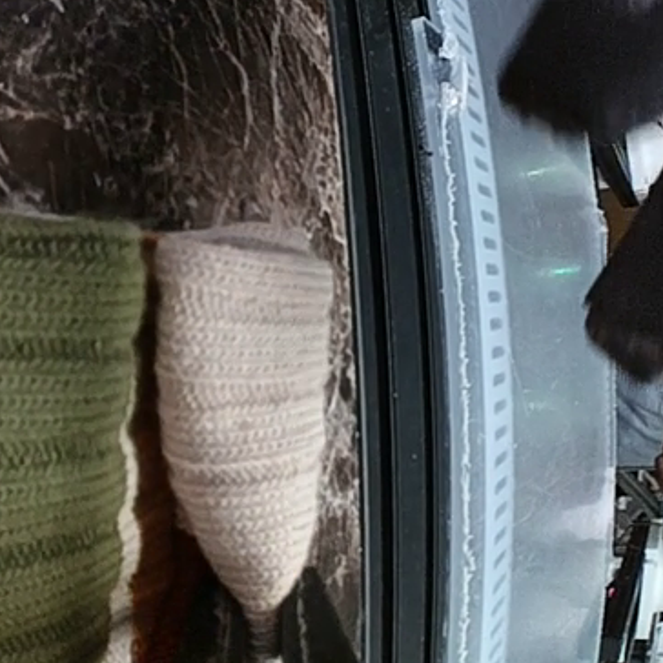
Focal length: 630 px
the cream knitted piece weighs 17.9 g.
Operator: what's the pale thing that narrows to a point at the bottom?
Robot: a cream knitted item
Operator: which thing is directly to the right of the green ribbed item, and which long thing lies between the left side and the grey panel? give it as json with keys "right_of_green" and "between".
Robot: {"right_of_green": "cream knitted item", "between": "black rail"}
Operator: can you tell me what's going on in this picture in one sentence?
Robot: green and cream knitted items sit against a dark, stringy-looking surface on the left, with a black rail running down the middle and a pale grey panel and dark fuzzy shapes on the right.
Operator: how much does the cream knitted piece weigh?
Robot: 17.9 g
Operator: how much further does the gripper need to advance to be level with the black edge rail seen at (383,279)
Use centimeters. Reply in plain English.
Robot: It's 9.4 centimetres.
